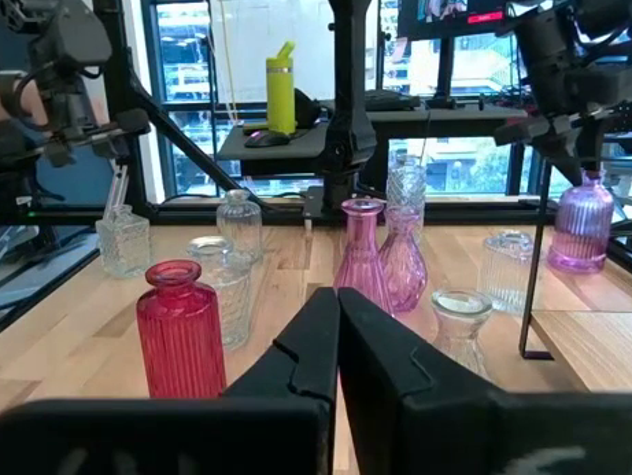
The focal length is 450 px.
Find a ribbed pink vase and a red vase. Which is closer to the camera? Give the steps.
Ribbed pink vase: pixel (584, 214), depth: about 54.3 cm
Red vase: pixel (176, 309), depth: about 27.3 cm
Compare the depths: 27.3 < 54.3
Closer: red vase
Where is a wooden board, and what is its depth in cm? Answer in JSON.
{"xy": [66, 352], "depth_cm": 43.0}
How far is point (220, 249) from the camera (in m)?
0.419
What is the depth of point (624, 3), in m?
0.447
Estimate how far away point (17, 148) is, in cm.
73.8
